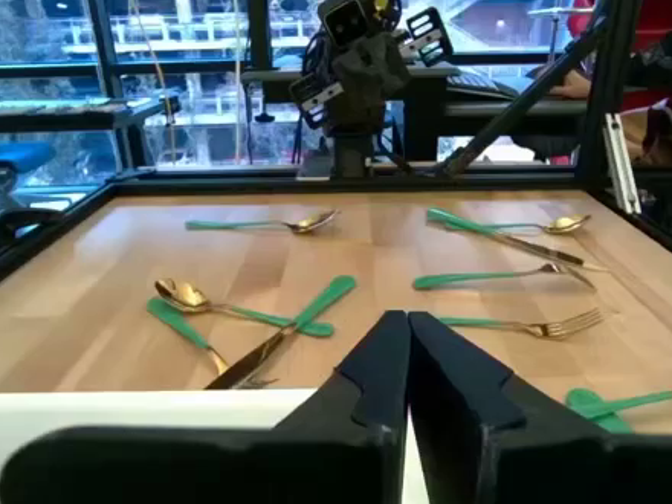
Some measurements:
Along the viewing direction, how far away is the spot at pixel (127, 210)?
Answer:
70.1cm
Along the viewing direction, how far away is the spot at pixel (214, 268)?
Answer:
52.6cm
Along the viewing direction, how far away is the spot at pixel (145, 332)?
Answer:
41.9cm
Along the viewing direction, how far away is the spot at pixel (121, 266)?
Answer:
53.5cm
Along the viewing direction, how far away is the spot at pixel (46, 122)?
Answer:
188.4cm
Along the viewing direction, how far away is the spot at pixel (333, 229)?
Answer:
61.6cm
